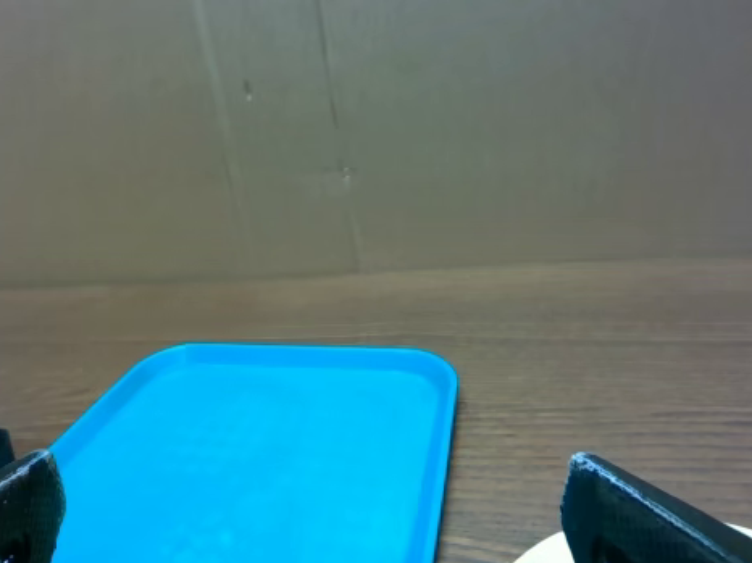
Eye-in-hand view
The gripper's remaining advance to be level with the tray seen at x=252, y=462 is 21.3 centimetres.
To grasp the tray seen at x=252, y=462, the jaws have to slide left.
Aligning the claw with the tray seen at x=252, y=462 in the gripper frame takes 4.2 centimetres to the left and 19.4 centimetres down.
